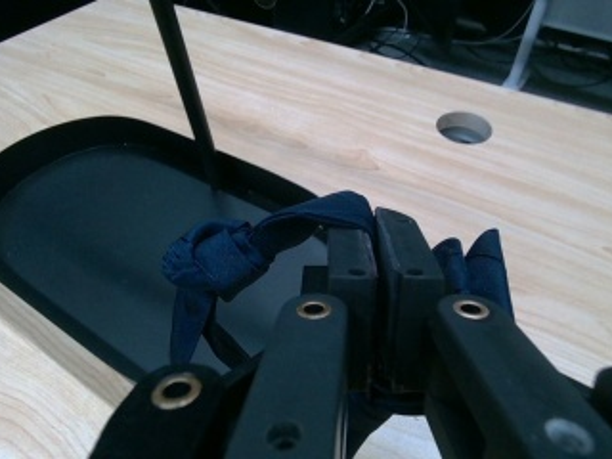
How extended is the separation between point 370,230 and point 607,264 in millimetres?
244

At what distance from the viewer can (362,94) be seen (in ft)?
1.345

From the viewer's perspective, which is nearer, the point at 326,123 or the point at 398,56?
the point at 326,123

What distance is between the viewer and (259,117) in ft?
1.294

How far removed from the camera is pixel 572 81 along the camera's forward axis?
5.077ft

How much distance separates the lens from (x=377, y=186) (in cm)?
32.5

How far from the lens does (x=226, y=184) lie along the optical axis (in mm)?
327

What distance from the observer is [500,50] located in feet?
5.657

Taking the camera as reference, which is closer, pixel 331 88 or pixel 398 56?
pixel 331 88

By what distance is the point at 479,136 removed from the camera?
0.373 meters

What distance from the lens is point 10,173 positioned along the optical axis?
1.122 feet

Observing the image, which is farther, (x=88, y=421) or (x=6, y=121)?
(x=6, y=121)

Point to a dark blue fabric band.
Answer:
[218,255]

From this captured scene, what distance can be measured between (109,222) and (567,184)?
35.0cm

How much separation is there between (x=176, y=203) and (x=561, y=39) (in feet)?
6.349

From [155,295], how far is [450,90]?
0.330 m

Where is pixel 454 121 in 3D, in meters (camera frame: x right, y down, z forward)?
(0.142, -0.104, 0.388)

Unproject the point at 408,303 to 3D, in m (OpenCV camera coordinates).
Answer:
(0.019, 0.014, 0.078)
